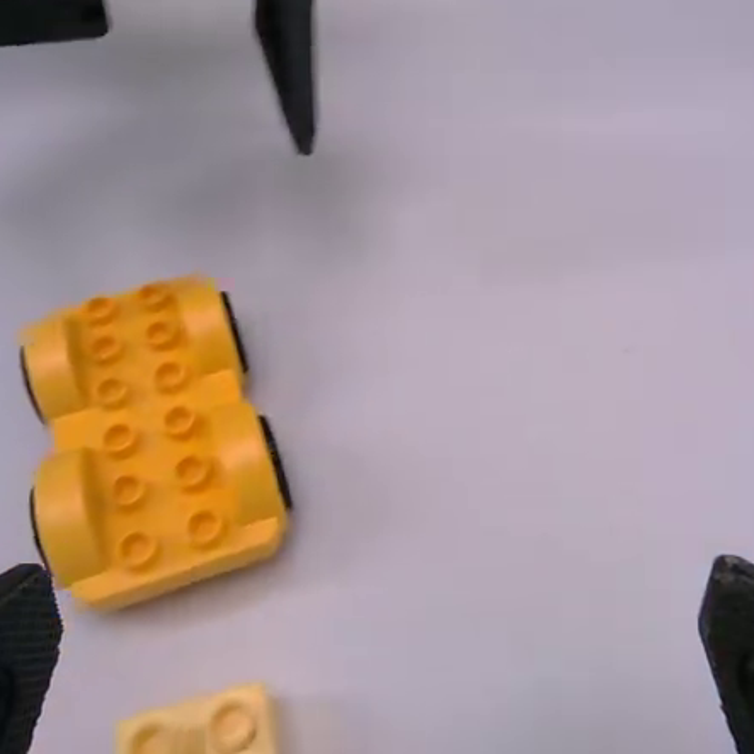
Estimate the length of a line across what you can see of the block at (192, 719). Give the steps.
True size ≈ 3.0 cm
Opposite edges: (130, 719), (276, 719)
Size in pixels = 276 − 130 = 146 px
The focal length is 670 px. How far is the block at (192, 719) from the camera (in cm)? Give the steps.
Distance from the camera = focal length × true size ÷ size in pixels = 670 × 3.0 ÷ 146 = 13.8 cm
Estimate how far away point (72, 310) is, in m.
0.193
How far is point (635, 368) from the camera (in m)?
0.217
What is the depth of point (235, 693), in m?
0.140
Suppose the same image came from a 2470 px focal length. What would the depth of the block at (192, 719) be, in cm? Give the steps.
Distance from the camera = focal length × true size ÷ size in pixels = 2470 × 3.0 ÷ 146 = 50.8 cm
